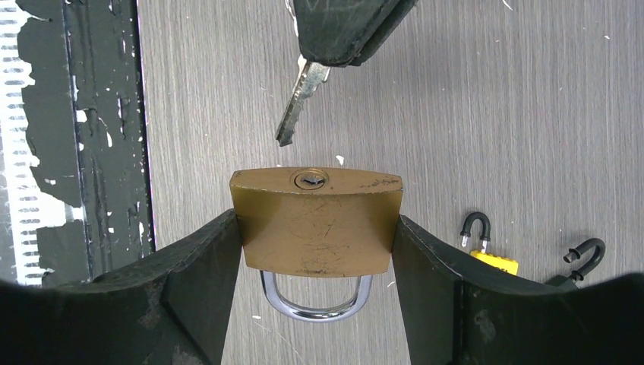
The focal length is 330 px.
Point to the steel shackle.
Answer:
[315,305]

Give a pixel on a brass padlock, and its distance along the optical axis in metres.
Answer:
[315,209], 0.126 metres

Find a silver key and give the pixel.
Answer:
(298, 103)

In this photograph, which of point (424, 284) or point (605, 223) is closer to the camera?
point (424, 284)

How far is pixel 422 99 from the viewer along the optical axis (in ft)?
1.13

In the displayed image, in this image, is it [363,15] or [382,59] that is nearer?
[363,15]

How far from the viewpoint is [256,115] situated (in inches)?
13.02

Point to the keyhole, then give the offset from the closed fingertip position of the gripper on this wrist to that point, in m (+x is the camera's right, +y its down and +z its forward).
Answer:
(310,180), offset (-0.002, -0.018, -0.021)

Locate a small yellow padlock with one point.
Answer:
(487, 258)

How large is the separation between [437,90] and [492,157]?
0.308ft

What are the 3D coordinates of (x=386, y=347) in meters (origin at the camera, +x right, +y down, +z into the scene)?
(0.068, 0.177, 0.355)

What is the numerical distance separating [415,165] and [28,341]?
0.33 m

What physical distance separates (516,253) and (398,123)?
0.20m

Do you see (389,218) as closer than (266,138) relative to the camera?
Yes

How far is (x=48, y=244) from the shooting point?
0.32m

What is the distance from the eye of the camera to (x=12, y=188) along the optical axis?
312 mm

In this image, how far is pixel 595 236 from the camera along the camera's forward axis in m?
0.37

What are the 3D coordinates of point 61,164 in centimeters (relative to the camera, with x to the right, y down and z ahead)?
(-25.4, -1.8, 31.5)

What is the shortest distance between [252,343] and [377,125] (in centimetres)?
26.2

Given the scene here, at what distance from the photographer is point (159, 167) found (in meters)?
0.33

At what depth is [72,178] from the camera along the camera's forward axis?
0.32m

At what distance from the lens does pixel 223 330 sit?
0.400 ft
